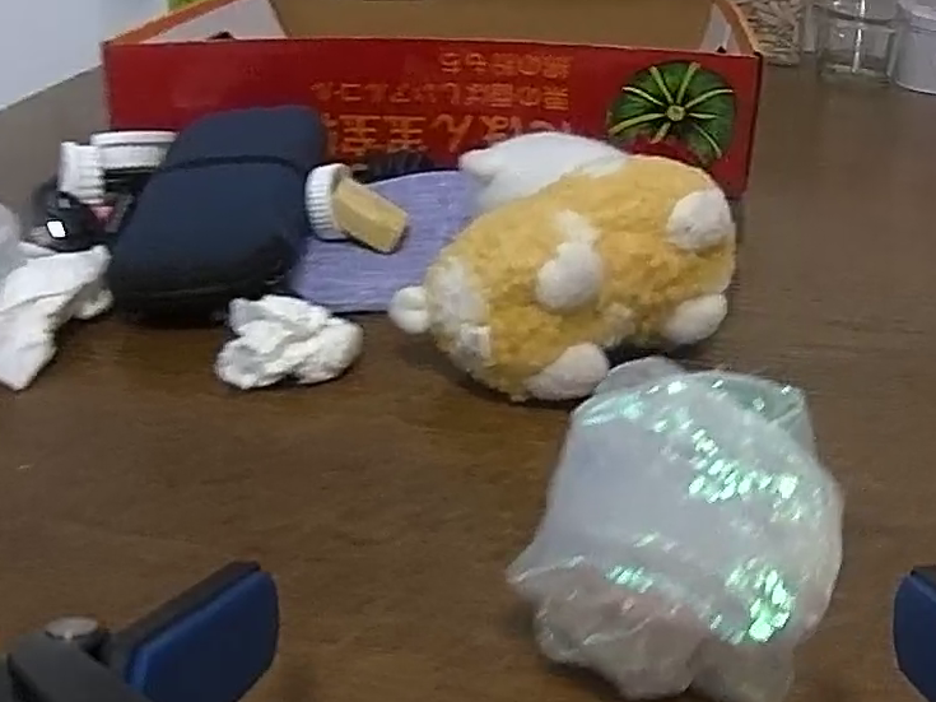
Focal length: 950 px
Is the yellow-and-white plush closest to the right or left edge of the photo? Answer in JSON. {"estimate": "right"}
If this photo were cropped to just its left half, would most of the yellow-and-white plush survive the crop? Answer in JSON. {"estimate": "no"}
